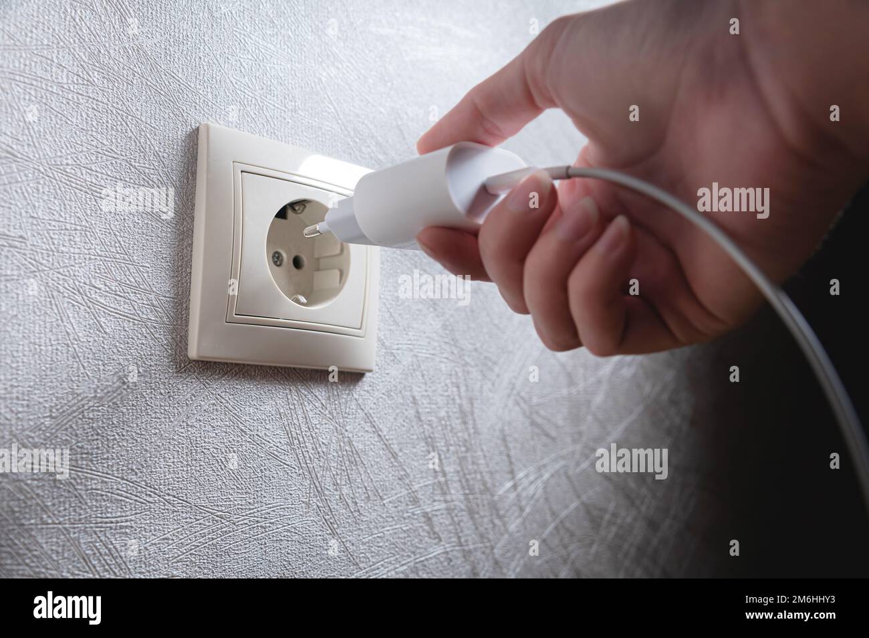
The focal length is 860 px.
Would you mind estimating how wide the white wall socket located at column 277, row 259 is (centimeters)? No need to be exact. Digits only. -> 9
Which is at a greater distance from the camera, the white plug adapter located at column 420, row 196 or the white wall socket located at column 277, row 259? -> white wall socket
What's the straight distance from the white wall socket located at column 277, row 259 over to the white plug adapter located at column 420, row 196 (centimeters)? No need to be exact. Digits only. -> 8
